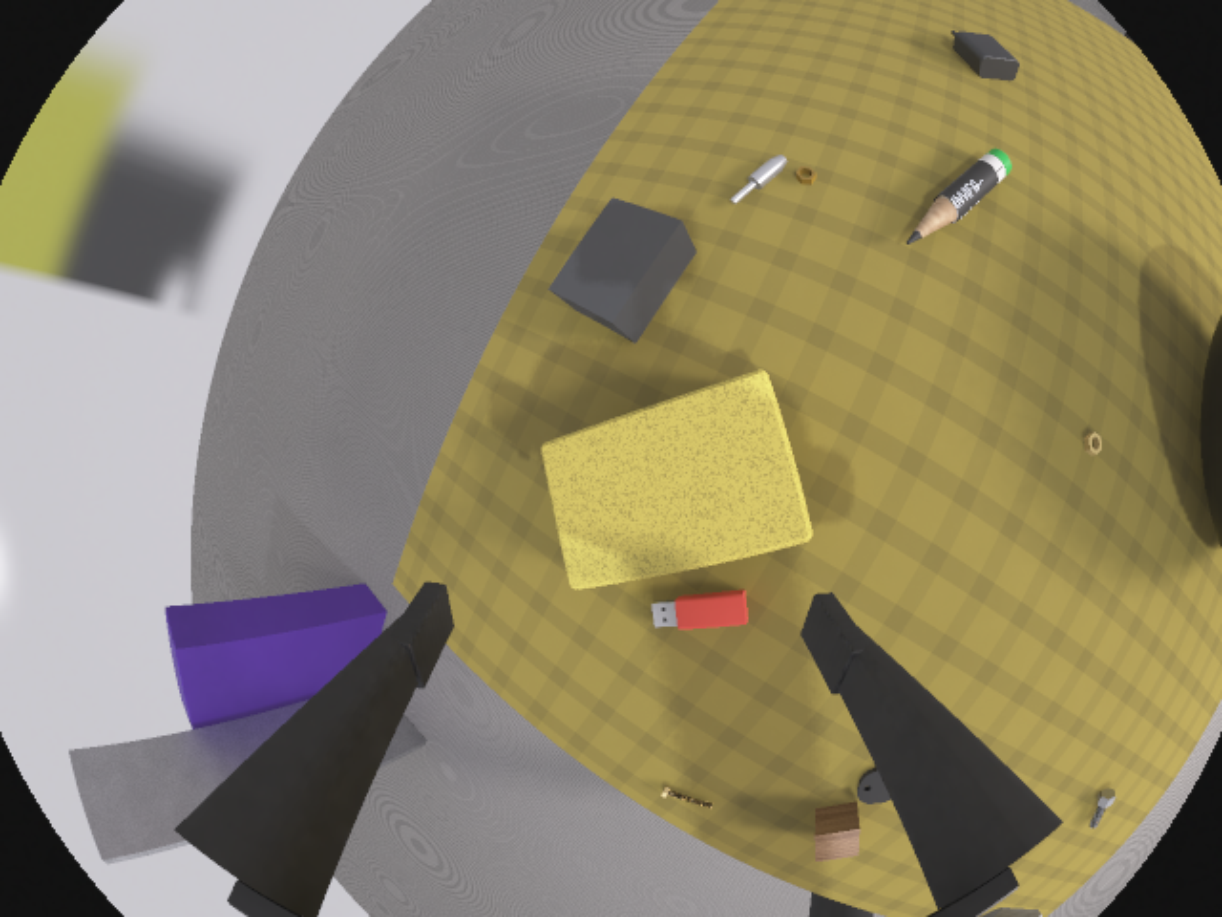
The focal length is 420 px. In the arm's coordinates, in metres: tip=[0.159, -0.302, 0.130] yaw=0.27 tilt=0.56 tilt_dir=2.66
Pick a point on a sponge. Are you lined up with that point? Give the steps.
Sponge: pixel (676, 486)
Going straight down, the gripper lands at: (694, 571)
Gap right in the picture ≈ -0.001 m
Gap up in the picture ≈ 0.039 m
Picture right, in the arm's axes = (cos(yaw), sin(yaw)) = (cos(0.27), sin(0.27)) = (0.964, 0.267)
Picture up, in the arm's axes = (-sin(yaw), cos(yaw)) = (-0.267, 0.964)
Move = gap right × picture right + gap up × picture up = -0.001 × (0.964, 0.267) + 0.039 × (-0.267, 0.964) = (-0.011, 0.037) m
Goal = tip + move = (0.159, -0.302) + (-0.011, 0.037) = (0.148, -0.265) m
Length of the move = √((-0.011)² + 0.037²) = 0.039 m
Lined up (within 0.02 m)? 0.039 ≥ 0.02, so no
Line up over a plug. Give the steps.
Plug: pixel (701, 610)
Going straight down, the gripper lands at: (694, 571)
Gap right in the picture ≈ 0.007 m
Gap up in the picture ≈ -0.015 m
Picture right, in the arm's axes = (cos(yaw), sin(yaw)) = (cos(0.27), sin(0.27)) = (0.964, 0.267)
Picture up, in the arm's axes = (-sin(yaw), cos(yaw)) = (-0.267, 0.964)
Move = gap right × picture right + gap up × picture up = 0.007 × (0.964, 0.267) + (-0.015) × (-0.267, 0.964) = (0.011, -0.013) m
Goal = tip + move = (0.159, -0.302) + (0.011, -0.013) = (0.170, -0.315) m
Length of the move = √(0.011² + (-0.013)²) = 0.017 m
Lined up before the move (within 0.02 m)? 0.017 < 0.02, so yes
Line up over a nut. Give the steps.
Nut: pixel (804, 170)
Going straight down, the gripper lands at: (694, 571)
Gap right in the picture ≈ 0.063 m
Gap up in the picture ≈ 0.207 m
Picture right, in the arm's axes = (cos(yaw), sin(yaw)) = (cos(0.27), sin(0.27)) = (0.964, 0.267)
Picture up, in the arm's axes = (-sin(yaw), cos(yaw)) = (-0.267, 0.964)
Move = gap right × picture right + gap up × picture up = 0.063 × (0.964, 0.267) + 0.207 × (-0.267, 0.964) = (0.005, 0.216) m
Goal = tip + move = (0.159, -0.302) + (0.005, 0.216) = (0.164, -0.086) m
Length of the move = √(0.005² + 0.216²) = 0.216 m
Lined up before the move (within 0.02 m)? 0.216 ≥ 0.02, so no
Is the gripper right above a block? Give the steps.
Block: pixel (625, 268)
Going straight down, the gripper lands at: (694, 571)
Gap right in the picture ≈ -0.028 m
Gap up in the picture ≈ 0.136 m
Picture right, in the arm's axes = (cos(yaw), sin(yaw)) = (cos(0.27), sin(0.27)) = (0.964, 0.267)
Picture up, in the arm's axes = (-sin(yaw), cos(yaw)) = (-0.267, 0.964)
Move = gap right × picture right + gap up × picture up = -0.028 × (0.964, 0.267) + 0.136 × (-0.267, 0.964) = (-0.063, 0.124) m
Goal = tip + move = (0.159, -0.302) + (-0.063, 0.124) = (0.096, -0.178) m
Length of the move = √((-0.063)² + 0.124²) = 0.139 m
Lined up (within 0.02 m)? 0.139 ≥ 0.02, so no
